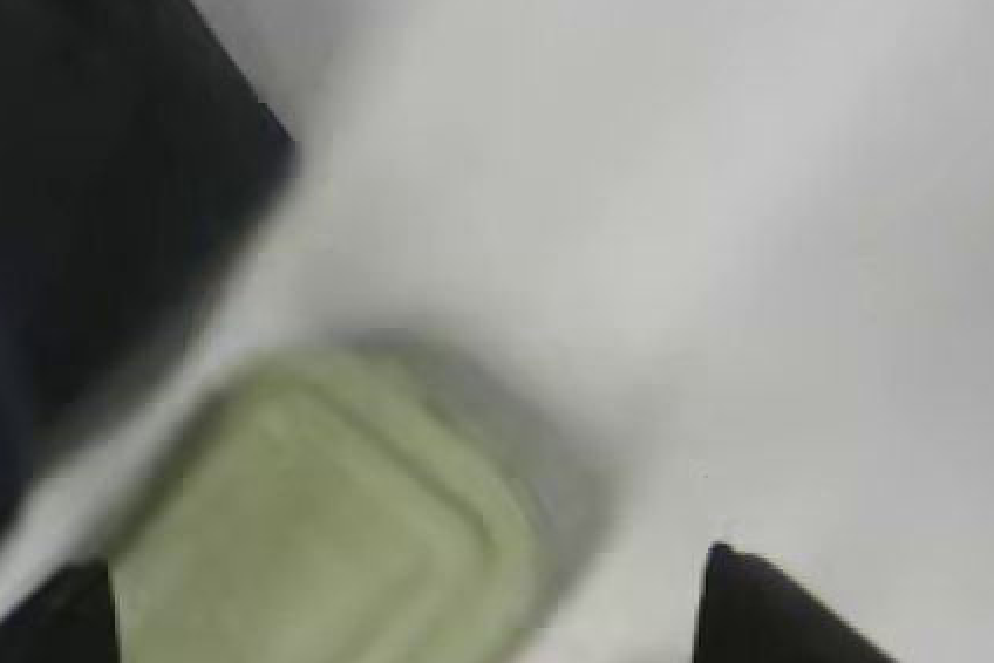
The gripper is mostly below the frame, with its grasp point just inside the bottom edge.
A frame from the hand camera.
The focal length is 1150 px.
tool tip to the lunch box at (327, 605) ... 18.5 centimeters
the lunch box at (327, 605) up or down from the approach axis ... down
